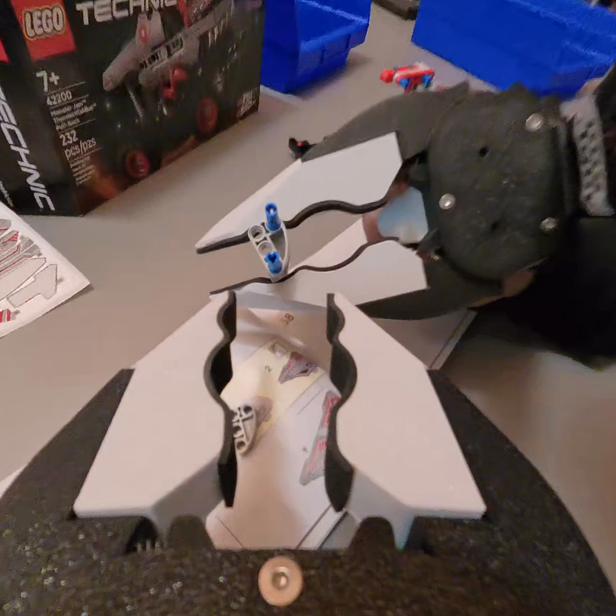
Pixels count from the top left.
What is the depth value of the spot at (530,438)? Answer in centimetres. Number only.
22.7
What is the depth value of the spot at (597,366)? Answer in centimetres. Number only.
27.7
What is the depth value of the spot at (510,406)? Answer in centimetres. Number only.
23.9
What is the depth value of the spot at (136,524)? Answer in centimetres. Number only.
5.6
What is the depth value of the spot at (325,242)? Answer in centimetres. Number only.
31.1
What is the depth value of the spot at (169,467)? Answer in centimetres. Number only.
6.5
